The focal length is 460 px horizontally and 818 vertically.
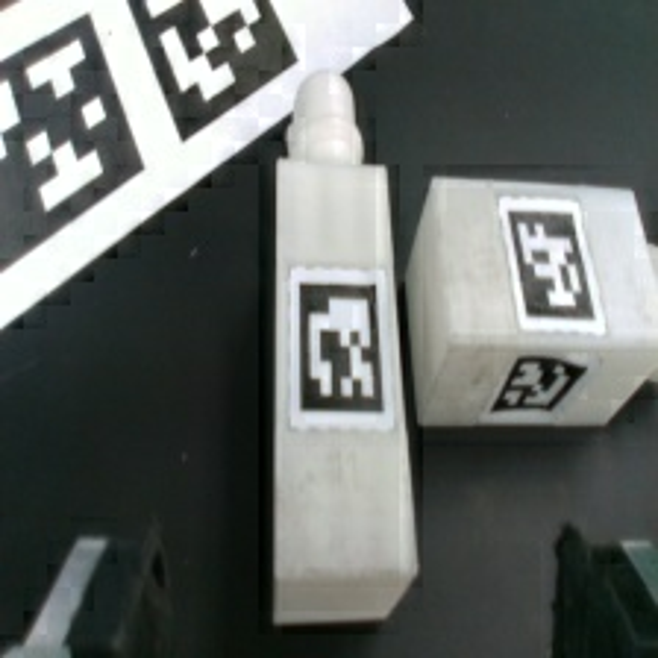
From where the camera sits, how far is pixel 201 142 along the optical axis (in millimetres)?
160

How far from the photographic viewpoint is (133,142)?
6.15 inches

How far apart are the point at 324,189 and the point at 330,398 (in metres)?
0.03

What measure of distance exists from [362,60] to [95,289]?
10.6cm

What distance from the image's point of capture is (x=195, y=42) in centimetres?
17.2

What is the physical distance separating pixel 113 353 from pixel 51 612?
2.88 inches

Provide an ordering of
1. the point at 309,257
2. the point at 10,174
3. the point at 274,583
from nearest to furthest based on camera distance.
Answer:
the point at 274,583, the point at 309,257, the point at 10,174

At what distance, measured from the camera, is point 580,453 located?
14.6cm

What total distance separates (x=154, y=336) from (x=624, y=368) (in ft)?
0.44

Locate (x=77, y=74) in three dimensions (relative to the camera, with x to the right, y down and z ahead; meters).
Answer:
(-0.088, -0.048, 0.161)

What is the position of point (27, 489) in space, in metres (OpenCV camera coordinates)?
(-0.080, 0.024, 0.122)

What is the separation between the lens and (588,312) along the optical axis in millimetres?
126

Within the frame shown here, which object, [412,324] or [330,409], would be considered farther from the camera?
[412,324]

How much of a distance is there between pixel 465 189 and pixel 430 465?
0.153ft

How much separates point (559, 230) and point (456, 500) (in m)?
0.05

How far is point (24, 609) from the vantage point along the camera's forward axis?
4.50 inches

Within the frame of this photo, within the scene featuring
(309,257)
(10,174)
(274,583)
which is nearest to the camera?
(274,583)

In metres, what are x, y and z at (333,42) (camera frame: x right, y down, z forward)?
(0.000, -0.061, 0.180)

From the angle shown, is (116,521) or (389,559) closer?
(389,559)

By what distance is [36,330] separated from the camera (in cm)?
13.5

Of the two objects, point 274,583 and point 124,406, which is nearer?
point 274,583

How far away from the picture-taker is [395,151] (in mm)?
170

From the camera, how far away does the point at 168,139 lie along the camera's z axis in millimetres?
159
